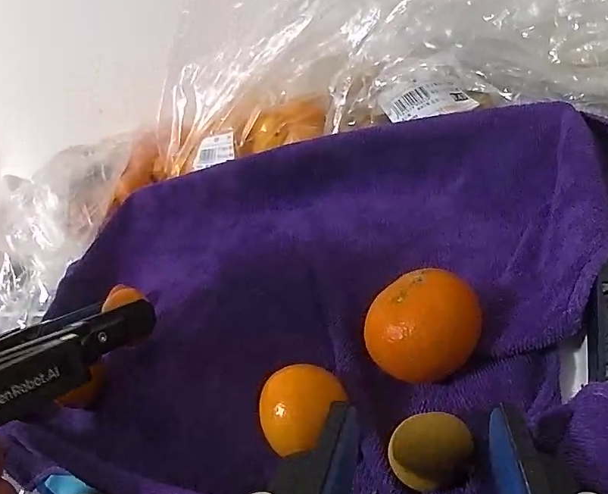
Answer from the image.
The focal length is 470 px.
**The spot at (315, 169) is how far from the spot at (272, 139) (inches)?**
~3.2 inches

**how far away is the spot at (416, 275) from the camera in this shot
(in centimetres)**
~15.4 centimetres

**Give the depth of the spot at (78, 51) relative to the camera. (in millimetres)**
~476 millimetres

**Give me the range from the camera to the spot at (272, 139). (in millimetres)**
~339 millimetres

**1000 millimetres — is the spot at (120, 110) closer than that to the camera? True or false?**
true

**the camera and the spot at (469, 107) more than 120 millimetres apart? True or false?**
true

